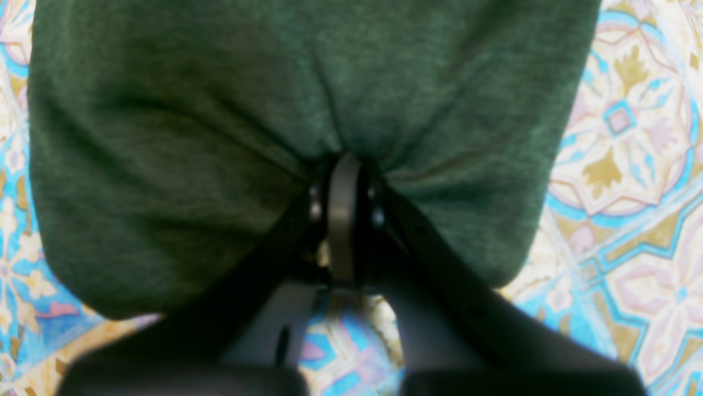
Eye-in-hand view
The spot at (680, 294) is how far from the camera in centimetres?

That's 14.1 centimeters.

The shirt near (307, 110) is how far from the camera in centimetres?

That's 11.5 centimeters.

The spot at (35, 159) is how far from the camera in centimetres?

That's 12.5 centimeters.

The spot at (361, 166) is how far from the camera in centimetres?

That's 10.5 centimeters.

The spot at (14, 246) is how far from the camera in centimetres?

That's 13.7 centimeters.

The spot at (658, 377) is how far from the camera in centimetres?

That's 14.6 centimeters.

